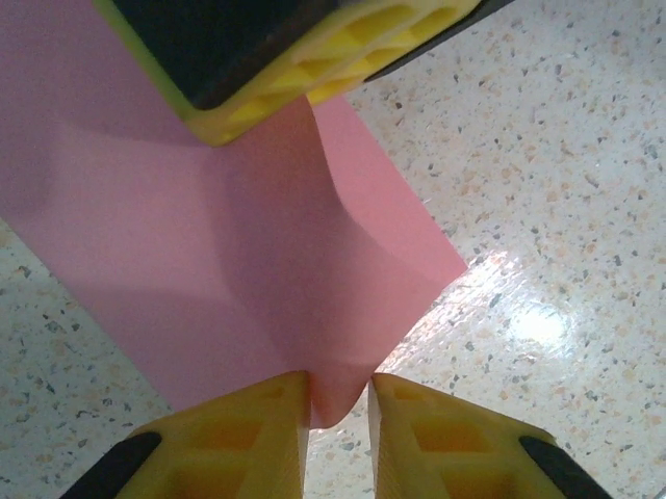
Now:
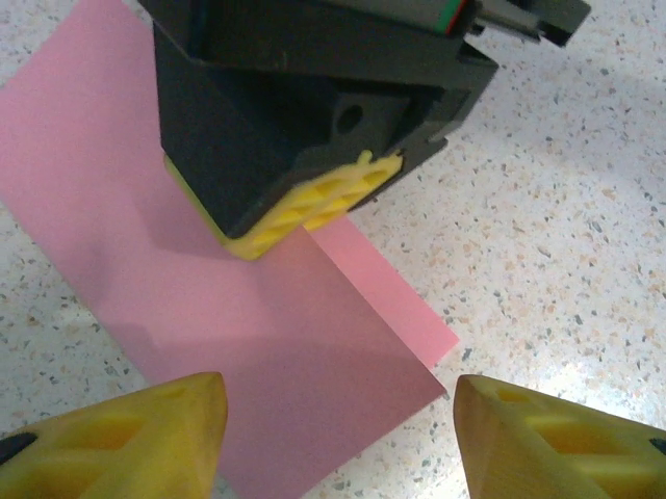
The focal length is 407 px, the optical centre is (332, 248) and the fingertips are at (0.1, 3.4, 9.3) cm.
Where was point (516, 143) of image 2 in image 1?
[577, 38]
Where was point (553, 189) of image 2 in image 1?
[611, 102]
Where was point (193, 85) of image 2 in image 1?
out of view
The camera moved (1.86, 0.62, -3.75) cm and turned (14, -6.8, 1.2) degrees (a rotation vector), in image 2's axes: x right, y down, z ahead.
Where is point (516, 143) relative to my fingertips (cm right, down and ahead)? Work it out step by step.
Match in image 1: (577, 38)
Lens distortion: small
With the camera's turn undone = (577, 38) rotated by (-14, 6.8, -1.2) degrees = (617, 136)
Shift in x = 617 - 516 = 101 px
Pixels from centre = 617 - 332 = 285 px
Depth = (focal length × move right - pixels from centre × move ahead) / shift = (407 × 1.86 - 285 × (-3.75)) / 101 = (757.02 - (-1068.75)) / 101 = 1825.77 / 101 = 18.1 cm
Right of the camera = (x - centre x) × depth / focal length = (516 - 332) × 18.1 / 407 = 8.2 cm
Down from the camera = (y - centre y) × depth / focal length = (143 - 248) × 18.1 / 407 = -4.7 cm
Offset = (right, down, depth) - fingertips = (8.2, -4.7, 18.1) - (0.1, 3.4, 9.3) = (8.1, -8.1, 8.8) cm
Would closing now pinch that exact spot? no
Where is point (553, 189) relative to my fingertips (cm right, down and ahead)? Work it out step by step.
Match in image 1: (611, 102)
Lens distortion: small
With the camera's turn undone = (611, 102) rotated by (-14, 6.8, -1.2) degrees = (666, 193)
Shift in x = 666 - 553 = 113 px
Pixels from centre = 666 - 332 = 334 px
Depth = (focal length × move right - pixels from centre × move ahead) / shift = (407 × 1.86 - 334 × (-3.75)) / 113 = (757.02 - (-1252.5)) / 113 = 2009.52 / 113 = 17.8 cm
Right of the camera = (x - centre x) × depth / focal length = (553 - 332) × 17.8 / 407 = 9.7 cm
Down from the camera = (y - centre y) × depth / focal length = (189 - 248) × 17.8 / 407 = -2.6 cm
Offset = (right, down, depth) - fingertips = (9.7, -2.6, 17.8) - (0.1, 3.4, 9.3) = (9.6, -6.0, 8.5) cm
Would closing now pinch that exact spot? no
